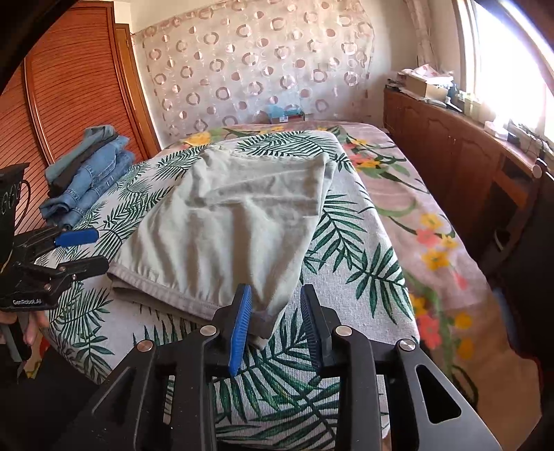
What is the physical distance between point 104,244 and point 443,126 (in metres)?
1.577

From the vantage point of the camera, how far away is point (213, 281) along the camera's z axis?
0.163 m

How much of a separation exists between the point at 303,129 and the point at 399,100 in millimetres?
968

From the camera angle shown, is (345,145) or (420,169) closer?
(345,145)

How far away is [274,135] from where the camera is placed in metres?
0.435

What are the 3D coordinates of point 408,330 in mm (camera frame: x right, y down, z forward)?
(92, 63, 118)

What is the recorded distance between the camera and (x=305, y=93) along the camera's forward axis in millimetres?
1633

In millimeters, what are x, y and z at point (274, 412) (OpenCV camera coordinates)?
(0, 104, 99)

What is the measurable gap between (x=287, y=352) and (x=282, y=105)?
6.836ft

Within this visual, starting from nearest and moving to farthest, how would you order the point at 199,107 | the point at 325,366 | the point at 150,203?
the point at 325,366
the point at 150,203
the point at 199,107

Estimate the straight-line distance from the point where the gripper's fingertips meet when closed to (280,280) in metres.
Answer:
0.030

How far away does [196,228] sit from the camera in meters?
0.207

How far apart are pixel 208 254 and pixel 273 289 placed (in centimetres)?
6.7

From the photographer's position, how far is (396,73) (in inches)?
49.10

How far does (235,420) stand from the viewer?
9.8cm

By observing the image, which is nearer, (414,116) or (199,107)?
(414,116)

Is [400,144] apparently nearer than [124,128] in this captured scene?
No

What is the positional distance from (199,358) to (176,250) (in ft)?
0.485

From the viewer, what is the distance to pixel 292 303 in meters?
0.152

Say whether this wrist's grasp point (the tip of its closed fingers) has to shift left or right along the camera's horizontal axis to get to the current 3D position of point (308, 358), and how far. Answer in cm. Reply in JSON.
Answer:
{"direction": "right", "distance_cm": 2.0}

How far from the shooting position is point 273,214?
8.72 inches

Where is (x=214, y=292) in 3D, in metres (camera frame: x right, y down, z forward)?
(-0.046, 0.041, 0.157)

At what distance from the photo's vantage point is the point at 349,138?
103.9 centimetres

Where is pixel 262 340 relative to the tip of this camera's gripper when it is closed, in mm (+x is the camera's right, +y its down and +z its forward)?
(-9, 32, 6)

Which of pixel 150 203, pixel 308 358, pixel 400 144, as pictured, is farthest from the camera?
pixel 400 144

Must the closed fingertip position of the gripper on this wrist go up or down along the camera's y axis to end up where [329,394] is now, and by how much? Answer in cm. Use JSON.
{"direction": "down", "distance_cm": 5.7}

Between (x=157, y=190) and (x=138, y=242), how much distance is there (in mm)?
166
